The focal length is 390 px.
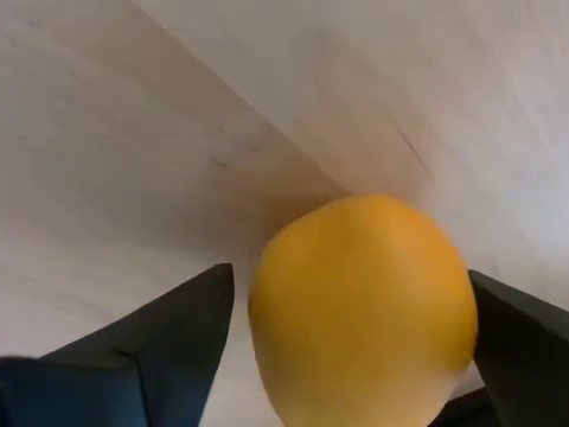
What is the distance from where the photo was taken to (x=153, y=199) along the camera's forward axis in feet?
0.353

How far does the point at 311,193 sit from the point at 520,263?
0.082 meters

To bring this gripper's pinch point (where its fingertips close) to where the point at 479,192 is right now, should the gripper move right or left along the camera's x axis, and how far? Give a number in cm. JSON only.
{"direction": "right", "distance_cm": 3.8}

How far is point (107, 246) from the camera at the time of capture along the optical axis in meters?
0.119

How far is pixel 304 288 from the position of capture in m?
0.082

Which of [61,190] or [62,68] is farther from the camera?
[61,190]

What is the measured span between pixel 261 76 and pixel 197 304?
0.167 feet

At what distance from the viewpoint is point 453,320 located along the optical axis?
0.078m

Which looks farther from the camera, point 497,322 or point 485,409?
point 485,409

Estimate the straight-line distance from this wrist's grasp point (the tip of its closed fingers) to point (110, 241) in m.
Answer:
0.072

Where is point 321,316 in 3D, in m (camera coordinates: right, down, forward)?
(0.008, 0.021, 0.080)

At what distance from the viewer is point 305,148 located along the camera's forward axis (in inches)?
3.85

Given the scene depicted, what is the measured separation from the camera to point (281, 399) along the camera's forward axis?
9.0 cm

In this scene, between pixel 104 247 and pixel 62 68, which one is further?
pixel 104 247

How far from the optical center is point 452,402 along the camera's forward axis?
19.6 centimetres

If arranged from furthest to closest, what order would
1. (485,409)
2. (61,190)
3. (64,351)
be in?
(485,409) → (61,190) → (64,351)

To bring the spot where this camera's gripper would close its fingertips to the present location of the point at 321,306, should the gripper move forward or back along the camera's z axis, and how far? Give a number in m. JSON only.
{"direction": "back", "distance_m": 0.028}

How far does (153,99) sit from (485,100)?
0.078 meters

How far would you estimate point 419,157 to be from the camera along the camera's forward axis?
100 mm

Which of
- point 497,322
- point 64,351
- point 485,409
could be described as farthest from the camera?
point 485,409

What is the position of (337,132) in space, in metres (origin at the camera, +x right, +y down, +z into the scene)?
(0.013, -0.020, 0.095)

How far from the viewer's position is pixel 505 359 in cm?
8.0

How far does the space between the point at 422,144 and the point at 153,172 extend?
70 millimetres

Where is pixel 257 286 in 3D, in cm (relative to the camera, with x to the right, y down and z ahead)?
(-0.6, 1.7, 9.2)

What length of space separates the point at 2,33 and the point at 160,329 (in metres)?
0.066

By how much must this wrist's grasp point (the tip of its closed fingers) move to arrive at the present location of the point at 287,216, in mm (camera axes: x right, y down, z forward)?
(-18, -19, 5)

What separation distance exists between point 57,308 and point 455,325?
0.424ft
